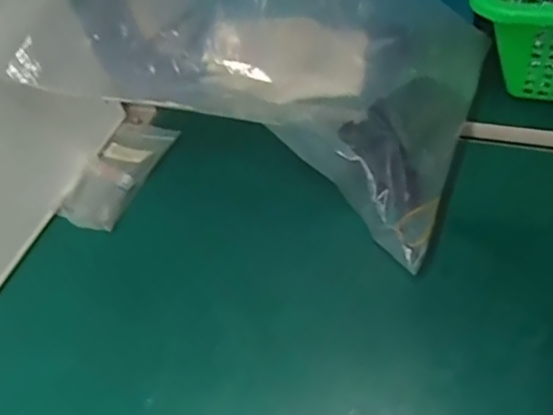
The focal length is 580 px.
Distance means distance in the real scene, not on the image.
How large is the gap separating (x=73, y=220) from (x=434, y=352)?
0.321m

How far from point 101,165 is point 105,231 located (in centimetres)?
8.3

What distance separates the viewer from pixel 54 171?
1.750ft

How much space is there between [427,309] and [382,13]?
0.903 feet

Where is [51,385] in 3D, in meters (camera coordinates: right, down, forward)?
(-0.160, 0.127, 0.411)

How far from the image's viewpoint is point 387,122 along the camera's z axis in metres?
0.383

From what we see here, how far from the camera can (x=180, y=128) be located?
55.3 cm

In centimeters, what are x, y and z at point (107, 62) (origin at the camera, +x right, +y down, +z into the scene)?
(-15.9, -13.7, 54.4)

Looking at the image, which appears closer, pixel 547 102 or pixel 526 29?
pixel 526 29

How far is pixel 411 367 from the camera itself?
1.254ft

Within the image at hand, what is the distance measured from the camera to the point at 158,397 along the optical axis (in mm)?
386

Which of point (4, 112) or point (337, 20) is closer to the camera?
point (4, 112)

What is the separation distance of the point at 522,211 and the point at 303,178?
23.0 centimetres

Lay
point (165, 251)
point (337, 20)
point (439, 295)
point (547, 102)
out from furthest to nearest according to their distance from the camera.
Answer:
point (337, 20) → point (547, 102) → point (165, 251) → point (439, 295)

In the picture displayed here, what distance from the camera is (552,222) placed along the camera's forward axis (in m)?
0.553

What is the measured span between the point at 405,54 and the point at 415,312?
251 mm

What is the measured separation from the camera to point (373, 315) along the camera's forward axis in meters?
0.411

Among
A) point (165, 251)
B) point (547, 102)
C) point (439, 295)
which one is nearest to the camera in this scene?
point (439, 295)

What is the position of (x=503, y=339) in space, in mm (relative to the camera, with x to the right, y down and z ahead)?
(149, 87, 378)

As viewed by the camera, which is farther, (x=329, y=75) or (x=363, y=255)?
(x=329, y=75)

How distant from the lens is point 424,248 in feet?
1.347

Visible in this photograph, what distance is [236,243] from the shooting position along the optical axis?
0.461m

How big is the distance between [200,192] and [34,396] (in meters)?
0.202
